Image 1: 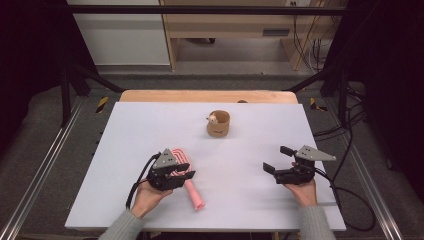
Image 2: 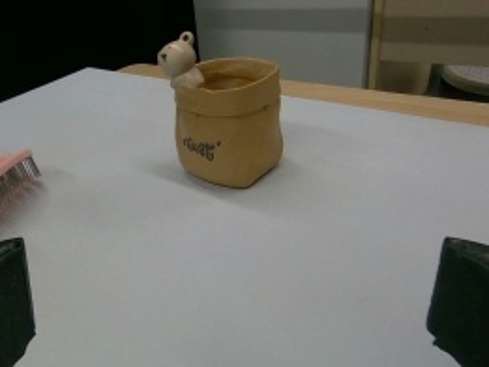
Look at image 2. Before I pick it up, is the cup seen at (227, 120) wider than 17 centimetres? no
